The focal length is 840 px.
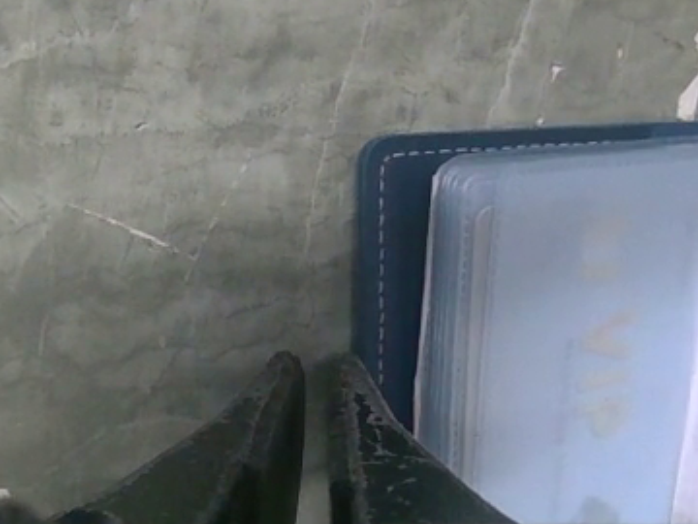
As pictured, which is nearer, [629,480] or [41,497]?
[41,497]

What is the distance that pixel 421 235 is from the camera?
0.146 metres

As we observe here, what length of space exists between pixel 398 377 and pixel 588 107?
0.200ft

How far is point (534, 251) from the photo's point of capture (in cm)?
14.5

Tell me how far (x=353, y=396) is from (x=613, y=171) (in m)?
0.067

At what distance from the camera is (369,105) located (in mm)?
142

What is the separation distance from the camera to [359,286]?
150mm

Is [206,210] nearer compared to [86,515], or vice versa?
[86,515]

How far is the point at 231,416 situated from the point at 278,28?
0.062 m

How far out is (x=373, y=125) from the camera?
0.143 meters

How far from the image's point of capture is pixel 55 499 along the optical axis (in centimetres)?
14.6

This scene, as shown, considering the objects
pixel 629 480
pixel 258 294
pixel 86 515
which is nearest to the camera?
pixel 86 515

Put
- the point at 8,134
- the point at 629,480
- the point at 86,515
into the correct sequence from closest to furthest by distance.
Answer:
the point at 86,515
the point at 8,134
the point at 629,480

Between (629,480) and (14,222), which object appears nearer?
(14,222)

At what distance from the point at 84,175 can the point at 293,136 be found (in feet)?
0.112

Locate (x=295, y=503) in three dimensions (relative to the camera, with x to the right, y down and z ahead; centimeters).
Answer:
(-0.9, 4.2, 14.5)

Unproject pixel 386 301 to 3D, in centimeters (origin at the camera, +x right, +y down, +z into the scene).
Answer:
(0.7, 0.7, 14.8)

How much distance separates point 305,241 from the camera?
0.146 meters

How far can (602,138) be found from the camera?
0.158 meters

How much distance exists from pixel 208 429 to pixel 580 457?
86 mm

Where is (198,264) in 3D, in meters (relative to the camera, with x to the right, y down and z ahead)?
(-0.025, 0.001, 0.141)

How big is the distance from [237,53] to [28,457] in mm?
76

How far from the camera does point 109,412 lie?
0.144 meters
